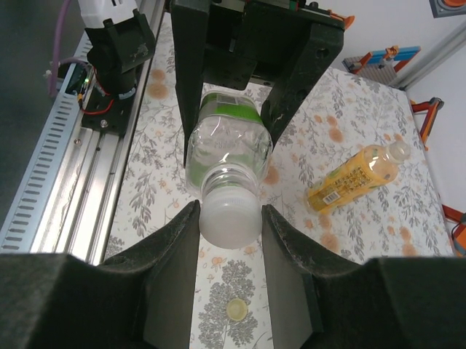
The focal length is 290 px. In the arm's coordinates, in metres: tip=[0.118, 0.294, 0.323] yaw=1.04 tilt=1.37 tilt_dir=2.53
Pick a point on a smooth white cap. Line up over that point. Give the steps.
Smooth white cap: at (229, 224)
Going straight down, the gripper lands at: (231, 210)
Gap right in the image ≈ -0.003 m
Gap up in the image ≈ -0.010 m
Image right, in the arm's axes = (cos(yaw), sin(yaw)) = (cos(1.04), sin(1.04)) = (0.506, 0.862)
Image up, in the arm's axes = (-sin(yaw), cos(yaw)) = (-0.862, 0.506)
Move = gap right × image right + gap up × image up = -0.003 × (0.506, 0.862) + (-0.010) × (-0.862, 0.506) = (0.007, -0.008) m
New position = tip + move = (0.118, 0.294) + (0.007, -0.008) = (0.125, 0.286) m
Distance to move = √(0.007² + (-0.008)²) = 0.011 m
Lined up to begin with (within 0.02 m)? 0.011 < 0.02, so yes
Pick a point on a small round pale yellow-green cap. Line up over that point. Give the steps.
Small round pale yellow-green cap: at (235, 310)
Going straight down, the gripper lands at: (231, 210)
Gap right in the image ≈ 0.117 m
Gap up in the image ≈ -0.035 m
Image right, in the arm's axes = (cos(yaw), sin(yaw)) = (cos(1.04), sin(1.04)) = (0.506, 0.862)
Image up, in the arm's axes = (-sin(yaw), cos(yaw)) = (-0.862, 0.506)
Move = gap right × image right + gap up × image up = 0.117 × (0.506, 0.862) + (-0.035) × (-0.862, 0.506) = (0.089, 0.083) m
New position = tip + move = (0.118, 0.294) + (0.089, 0.083) = (0.207, 0.377) m
Distance to move = √(0.089² + 0.083²) = 0.122 m
Lined up to begin with (within 0.02 m)? 0.122 ≥ 0.02, so no
